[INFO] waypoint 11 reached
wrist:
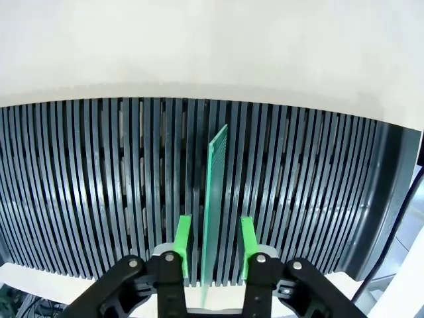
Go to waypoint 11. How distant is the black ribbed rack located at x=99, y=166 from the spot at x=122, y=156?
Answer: 0.8 inches
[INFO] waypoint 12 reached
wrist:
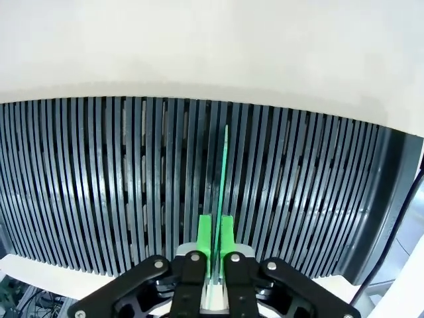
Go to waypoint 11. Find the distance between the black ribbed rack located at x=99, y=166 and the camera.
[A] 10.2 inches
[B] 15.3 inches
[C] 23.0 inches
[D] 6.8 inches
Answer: D
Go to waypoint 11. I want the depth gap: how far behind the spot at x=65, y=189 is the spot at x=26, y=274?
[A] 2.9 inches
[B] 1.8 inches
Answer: B
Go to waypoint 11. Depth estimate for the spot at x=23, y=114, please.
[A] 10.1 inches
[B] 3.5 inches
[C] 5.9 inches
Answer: C
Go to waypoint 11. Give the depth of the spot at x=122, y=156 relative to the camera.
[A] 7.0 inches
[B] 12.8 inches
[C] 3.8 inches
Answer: A
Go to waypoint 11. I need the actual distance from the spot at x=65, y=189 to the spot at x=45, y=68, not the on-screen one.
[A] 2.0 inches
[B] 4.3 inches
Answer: B
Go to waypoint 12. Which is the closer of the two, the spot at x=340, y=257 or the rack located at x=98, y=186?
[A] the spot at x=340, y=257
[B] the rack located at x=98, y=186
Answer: B
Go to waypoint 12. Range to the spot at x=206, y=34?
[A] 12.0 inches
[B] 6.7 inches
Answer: B
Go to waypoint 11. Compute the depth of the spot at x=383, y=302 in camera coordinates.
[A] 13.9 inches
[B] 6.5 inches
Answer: A
